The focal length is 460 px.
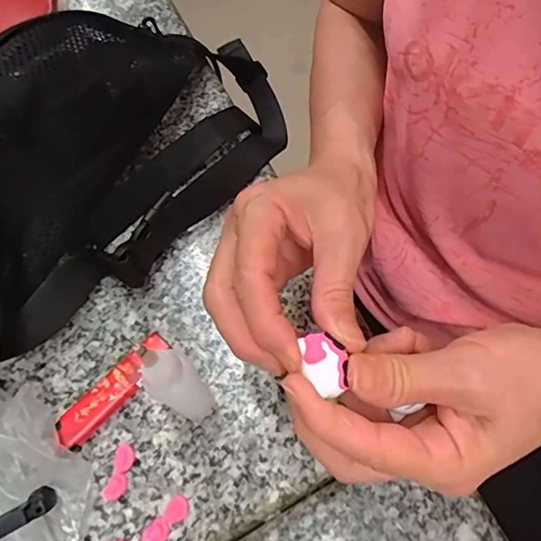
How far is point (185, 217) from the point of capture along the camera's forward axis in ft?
1.023

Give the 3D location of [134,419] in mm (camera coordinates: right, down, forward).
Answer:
(-74, 79, 279)

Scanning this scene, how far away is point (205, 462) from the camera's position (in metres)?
0.267

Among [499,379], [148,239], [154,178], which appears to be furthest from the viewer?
[154,178]

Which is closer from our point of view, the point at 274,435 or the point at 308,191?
the point at 308,191

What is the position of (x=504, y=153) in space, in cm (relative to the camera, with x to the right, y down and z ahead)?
(11.5, -5.8, 21.3)

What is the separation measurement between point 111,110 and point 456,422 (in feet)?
0.901

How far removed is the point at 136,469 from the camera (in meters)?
0.268

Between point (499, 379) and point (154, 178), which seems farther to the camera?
point (154, 178)

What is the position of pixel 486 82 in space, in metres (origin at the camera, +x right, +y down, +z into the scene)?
(0.099, -0.086, 0.195)

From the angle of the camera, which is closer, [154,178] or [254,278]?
[254,278]

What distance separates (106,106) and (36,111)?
51 mm

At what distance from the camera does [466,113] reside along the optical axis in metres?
0.214

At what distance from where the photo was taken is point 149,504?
0.262 m

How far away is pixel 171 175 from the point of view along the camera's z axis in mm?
335

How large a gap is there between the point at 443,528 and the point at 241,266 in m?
0.164

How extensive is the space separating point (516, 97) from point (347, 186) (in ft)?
0.284

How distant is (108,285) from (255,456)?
141 mm

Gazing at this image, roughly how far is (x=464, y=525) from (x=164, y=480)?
15.2cm

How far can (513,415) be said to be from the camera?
0.617 feet

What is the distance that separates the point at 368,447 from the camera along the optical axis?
7.39 inches

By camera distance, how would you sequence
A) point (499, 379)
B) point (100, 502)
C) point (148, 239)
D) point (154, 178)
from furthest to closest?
point (154, 178) → point (148, 239) → point (100, 502) → point (499, 379)

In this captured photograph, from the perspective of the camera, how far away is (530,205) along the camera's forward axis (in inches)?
8.83
